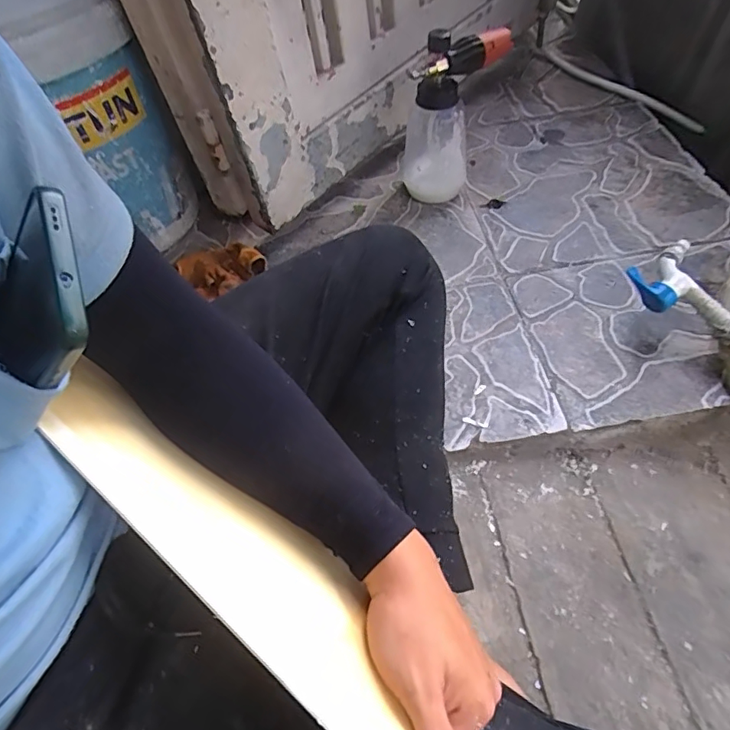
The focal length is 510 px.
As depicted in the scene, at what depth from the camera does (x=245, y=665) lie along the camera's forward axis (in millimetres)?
356

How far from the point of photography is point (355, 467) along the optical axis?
1.180 feet

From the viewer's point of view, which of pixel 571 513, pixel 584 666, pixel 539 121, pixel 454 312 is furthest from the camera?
pixel 539 121

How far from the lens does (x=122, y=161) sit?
67.1cm

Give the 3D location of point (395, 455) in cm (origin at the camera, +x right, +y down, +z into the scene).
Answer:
(3.1, 9.0, 50.4)

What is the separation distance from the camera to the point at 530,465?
0.608 meters

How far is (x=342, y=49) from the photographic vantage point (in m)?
0.734

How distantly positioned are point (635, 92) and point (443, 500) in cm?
100.5

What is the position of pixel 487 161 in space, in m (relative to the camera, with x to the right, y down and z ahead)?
(0.229, -0.381, 0.951)

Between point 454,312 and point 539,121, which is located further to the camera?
point 539,121

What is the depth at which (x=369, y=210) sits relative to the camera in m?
0.872

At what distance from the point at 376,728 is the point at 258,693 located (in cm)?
10.6

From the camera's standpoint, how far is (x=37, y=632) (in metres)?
0.296

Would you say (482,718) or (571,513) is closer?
(482,718)

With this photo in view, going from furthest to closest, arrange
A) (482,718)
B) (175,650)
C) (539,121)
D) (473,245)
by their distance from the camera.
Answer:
(539,121)
(473,245)
(175,650)
(482,718)

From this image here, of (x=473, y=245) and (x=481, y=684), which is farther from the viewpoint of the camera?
(x=473, y=245)

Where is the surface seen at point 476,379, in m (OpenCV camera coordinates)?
(0.143, 0.019, 0.653)

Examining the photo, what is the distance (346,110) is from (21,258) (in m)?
0.636

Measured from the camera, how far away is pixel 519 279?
749 millimetres

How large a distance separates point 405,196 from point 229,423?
2.123ft

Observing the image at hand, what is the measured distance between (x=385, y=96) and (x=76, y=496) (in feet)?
2.526

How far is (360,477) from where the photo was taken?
355 mm

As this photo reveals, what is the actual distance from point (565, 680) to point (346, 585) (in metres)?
0.282
